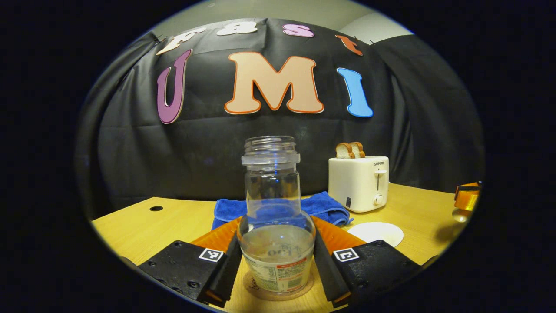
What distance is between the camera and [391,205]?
0.883 feet

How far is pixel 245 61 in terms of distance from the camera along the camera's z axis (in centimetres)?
36.7

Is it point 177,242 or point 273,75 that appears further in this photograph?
point 273,75

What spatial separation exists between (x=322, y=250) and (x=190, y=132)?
487 mm

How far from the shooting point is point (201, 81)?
1.196ft

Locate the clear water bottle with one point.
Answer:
(276,217)

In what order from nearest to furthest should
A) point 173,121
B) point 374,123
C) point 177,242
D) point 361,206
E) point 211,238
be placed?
point 177,242, point 211,238, point 361,206, point 173,121, point 374,123

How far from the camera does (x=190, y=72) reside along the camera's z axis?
0.346 m

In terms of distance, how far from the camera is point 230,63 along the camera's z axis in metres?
0.371

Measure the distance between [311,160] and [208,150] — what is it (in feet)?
1.140

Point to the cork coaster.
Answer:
[256,289]

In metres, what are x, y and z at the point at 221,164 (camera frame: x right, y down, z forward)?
(-0.182, 0.015, 0.427)

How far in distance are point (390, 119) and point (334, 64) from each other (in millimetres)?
418

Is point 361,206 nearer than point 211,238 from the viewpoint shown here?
No

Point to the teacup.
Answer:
[375,232]

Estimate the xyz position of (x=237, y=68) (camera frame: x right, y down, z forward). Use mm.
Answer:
(-138, -360, 369)

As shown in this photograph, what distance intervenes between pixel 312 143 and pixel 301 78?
0.278 m

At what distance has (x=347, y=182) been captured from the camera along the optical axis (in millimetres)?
321

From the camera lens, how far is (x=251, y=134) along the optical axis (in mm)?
426

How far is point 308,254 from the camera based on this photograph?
81mm
